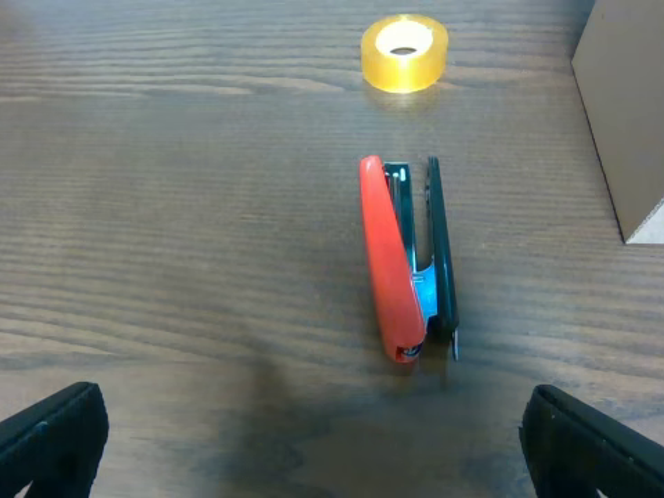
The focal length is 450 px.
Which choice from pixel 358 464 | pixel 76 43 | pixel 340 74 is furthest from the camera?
pixel 76 43

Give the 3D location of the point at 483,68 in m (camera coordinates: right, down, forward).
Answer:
(0.095, -0.113, 0.285)

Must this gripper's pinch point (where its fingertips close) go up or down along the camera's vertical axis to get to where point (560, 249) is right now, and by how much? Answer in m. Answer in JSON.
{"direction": "up", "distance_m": 0.034}

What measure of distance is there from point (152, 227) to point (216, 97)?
4.18 inches

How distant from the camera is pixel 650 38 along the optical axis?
7.52 inches

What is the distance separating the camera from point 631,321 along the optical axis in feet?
0.632

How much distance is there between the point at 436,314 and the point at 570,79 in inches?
7.29

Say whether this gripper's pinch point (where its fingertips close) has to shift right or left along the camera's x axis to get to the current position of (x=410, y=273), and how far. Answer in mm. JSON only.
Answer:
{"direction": "right", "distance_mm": 37}

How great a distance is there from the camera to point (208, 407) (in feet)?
0.616

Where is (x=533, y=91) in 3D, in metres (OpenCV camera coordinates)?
(0.119, -0.093, 0.270)

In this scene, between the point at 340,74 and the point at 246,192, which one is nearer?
the point at 246,192

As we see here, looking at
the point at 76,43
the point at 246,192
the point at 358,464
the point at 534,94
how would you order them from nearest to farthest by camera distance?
the point at 358,464 < the point at 246,192 < the point at 534,94 < the point at 76,43

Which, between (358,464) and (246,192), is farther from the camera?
(246,192)

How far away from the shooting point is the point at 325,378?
0.624 ft

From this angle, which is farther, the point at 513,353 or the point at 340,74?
the point at 340,74

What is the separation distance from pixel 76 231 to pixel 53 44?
20.7cm

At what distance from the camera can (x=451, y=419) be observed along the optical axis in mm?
178

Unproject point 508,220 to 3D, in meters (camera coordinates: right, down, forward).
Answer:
(0.086, -0.014, 0.224)

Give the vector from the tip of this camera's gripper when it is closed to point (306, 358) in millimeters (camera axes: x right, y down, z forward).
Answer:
(-6, 14, 101)

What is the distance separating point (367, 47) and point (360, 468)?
0.765 feet

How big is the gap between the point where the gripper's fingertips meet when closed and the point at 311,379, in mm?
98

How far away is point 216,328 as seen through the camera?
0.679 ft

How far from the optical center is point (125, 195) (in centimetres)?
25.6

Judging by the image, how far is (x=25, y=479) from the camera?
0.071 m

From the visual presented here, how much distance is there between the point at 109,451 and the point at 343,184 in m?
0.167

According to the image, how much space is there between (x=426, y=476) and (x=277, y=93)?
0.768 feet

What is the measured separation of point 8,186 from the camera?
10.60 inches
